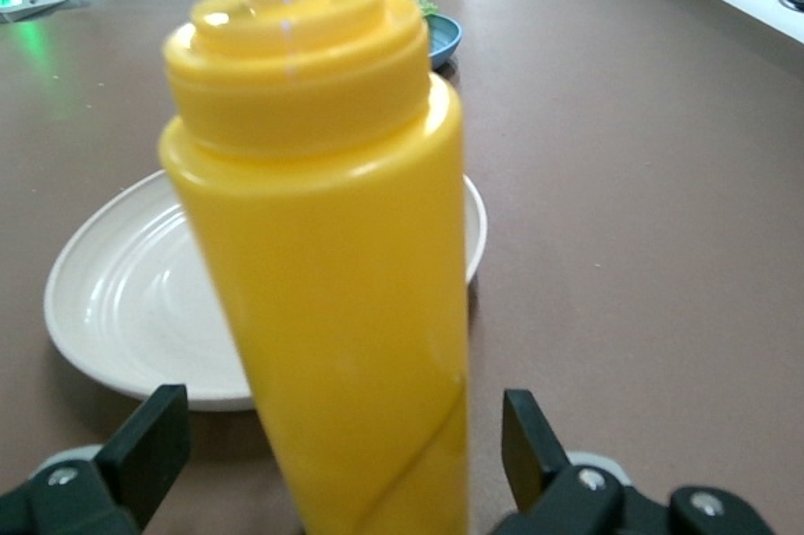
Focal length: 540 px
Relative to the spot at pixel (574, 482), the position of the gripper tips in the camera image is higher.
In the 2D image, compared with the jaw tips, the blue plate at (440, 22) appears higher.
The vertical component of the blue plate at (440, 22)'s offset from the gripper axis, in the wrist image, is 19.5 centimetres up.
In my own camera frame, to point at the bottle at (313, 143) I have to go up.
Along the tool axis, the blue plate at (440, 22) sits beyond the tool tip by 38.9 centimetres.
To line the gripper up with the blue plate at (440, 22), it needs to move 6.8 centimetres right.
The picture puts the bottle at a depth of 6.6 centimetres.
